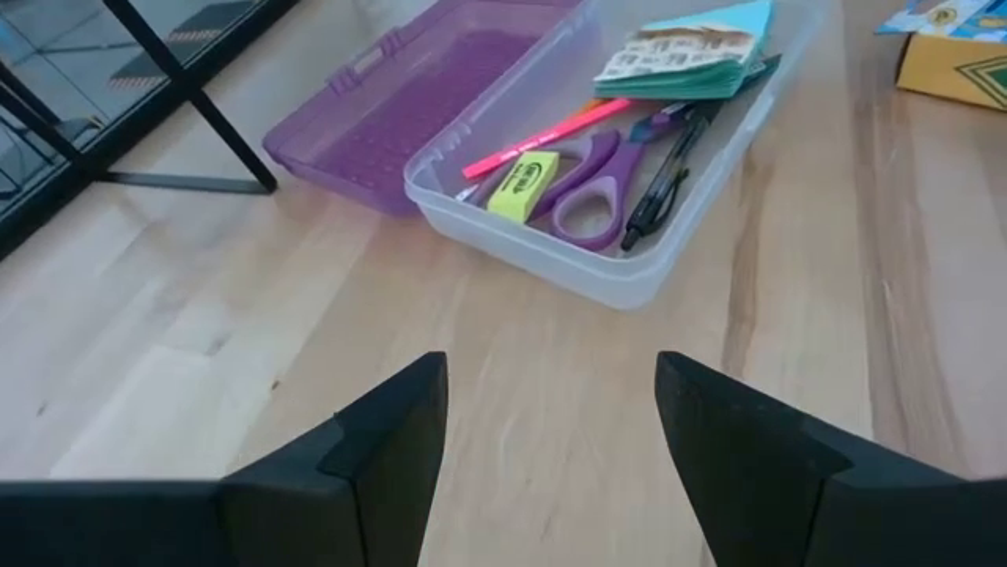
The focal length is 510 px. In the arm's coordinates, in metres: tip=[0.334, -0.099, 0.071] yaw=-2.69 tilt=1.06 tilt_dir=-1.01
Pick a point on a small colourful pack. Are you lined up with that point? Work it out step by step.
Small colourful pack: pixel (693, 49)
Spot straight below the gripper: (585, 499)
Gap right in the picture ≈ 0.082 m
Gap up in the picture ≈ 0.218 m
Picture right, in the arm's axes = (cos(yaw), sin(yaw)) = (cos(-2.69), sin(-2.69)) = (-0.900, -0.436)
Picture up, in the arm's axes = (-sin(yaw), cos(yaw)) = (0.436, -0.900)
Move = gap right · picture right + gap up · picture up = 0.082 · (-0.900, -0.436) + 0.218 · (0.436, -0.900) = (0.021, -0.232) m
New position = tip + move = (0.334, -0.099) + (0.021, -0.232) = (0.355, -0.331) m
Length of the move = √(0.021² + (-0.232)²) = 0.233 m
Lined up (within 0.02 m)? 0.233 ≥ 0.02, so no
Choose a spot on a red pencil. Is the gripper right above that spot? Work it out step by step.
Red pencil: pixel (543, 139)
Spot straight below the gripper: (585, 499)
Gap right in the picture ≈ -0.003 m
Gap up in the picture ≈ 0.184 m
Picture right, in the arm's axes = (cos(yaw), sin(yaw)) = (cos(-2.69), sin(-2.69)) = (-0.900, -0.436)
Picture up, in the arm's axes = (-sin(yaw), cos(yaw)) = (0.436, -0.900)
Move = gap right · picture right + gap up · picture up = -0.003 · (-0.900, -0.436) + 0.184 · (0.436, -0.900) = (0.083, -0.164) m
New position = tip + move = (0.334, -0.099) + (0.083, -0.164) = (0.417, -0.263) m
Length of the move = √(0.083² + (-0.164)²) = 0.184 m
Lined up (within 0.02 m)? 0.184 ≥ 0.02, so no
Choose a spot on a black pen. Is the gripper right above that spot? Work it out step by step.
Black pen: pixel (669, 163)
Spot straight below the gripper: (585, 499)
Gap right in the picture ≈ 0.057 m
Gap up in the picture ≈ 0.149 m
Picture right, in the arm's axes = (cos(yaw), sin(yaw)) = (cos(-2.69), sin(-2.69)) = (-0.900, -0.436)
Picture up, in the arm's axes = (-sin(yaw), cos(yaw)) = (0.436, -0.900)
Move = gap right · picture right + gap up · picture up = 0.057 · (-0.900, -0.436) + 0.149 · (0.436, -0.900) = (0.014, -0.159) m
New position = tip + move = (0.334, -0.099) + (0.014, -0.159) = (0.348, -0.258) m
Length of the move = √(0.014² + (-0.159)²) = 0.160 m
Lined up (within 0.02 m)? 0.160 ≥ 0.02, so no
